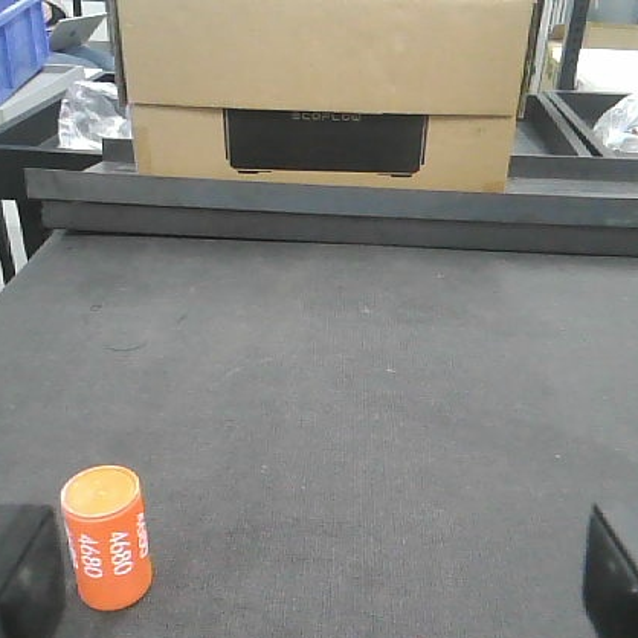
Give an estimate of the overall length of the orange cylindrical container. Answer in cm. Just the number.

8.6

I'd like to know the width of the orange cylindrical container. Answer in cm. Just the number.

4.3

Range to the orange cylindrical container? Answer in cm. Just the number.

43.4

